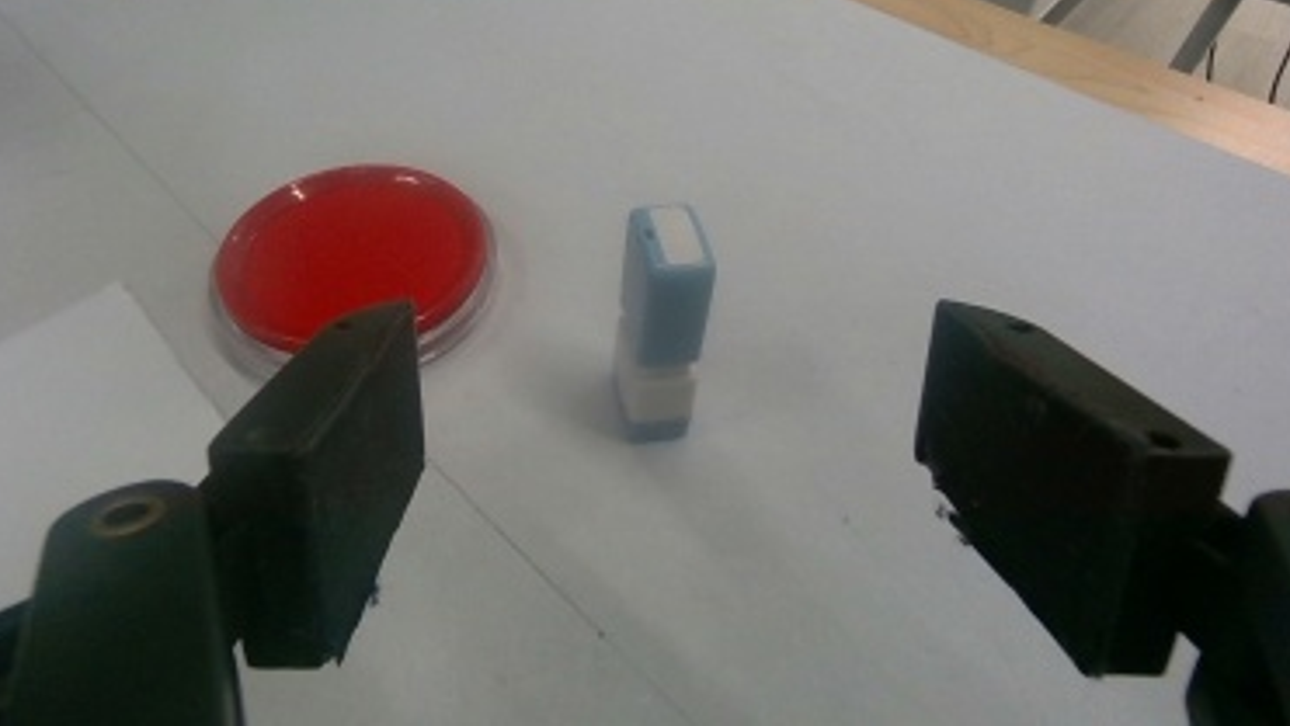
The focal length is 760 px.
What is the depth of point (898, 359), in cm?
21.4
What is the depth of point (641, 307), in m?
0.160
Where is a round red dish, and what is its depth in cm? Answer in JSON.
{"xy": [366, 234], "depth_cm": 22.3}
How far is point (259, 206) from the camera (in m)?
0.227
